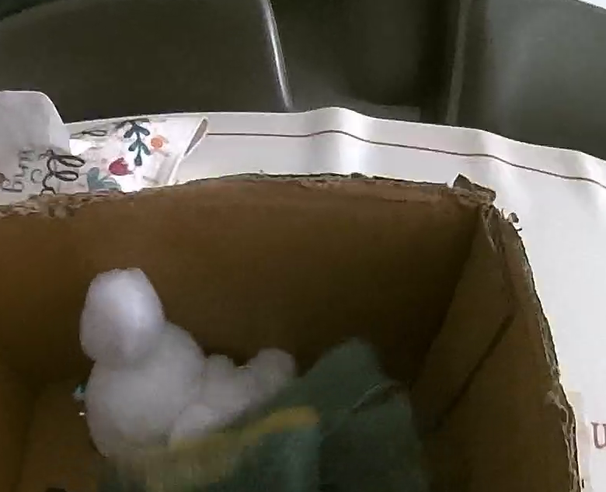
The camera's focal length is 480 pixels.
From the camera, how far is the spot at pixel 89,467?
Around 21.8 cm.
The spot at pixel 384,341 is how far from the camera?
I'd estimate 20.4 cm.
Which is nearer to us in this shot, the spot at pixel 224,50 or the spot at pixel 398,62?
That's the spot at pixel 224,50.
distance camera the spot at pixel 155,314
16.1 cm or so.
What's the depth of the spot at pixel 161,91 in this frame?
The depth is 42.1 cm.
What's the depth to the spot at pixel 284,149?
38.3 cm.
Please determine how far apart the spot at pixel 161,91 and the spot at pixel 398,62 are.
Estimated: 122.1 cm.
